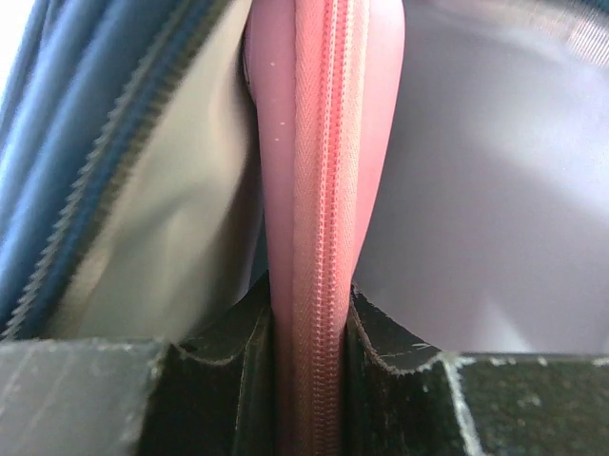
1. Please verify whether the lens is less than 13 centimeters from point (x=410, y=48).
no
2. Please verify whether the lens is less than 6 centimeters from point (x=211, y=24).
no
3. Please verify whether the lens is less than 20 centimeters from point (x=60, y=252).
yes
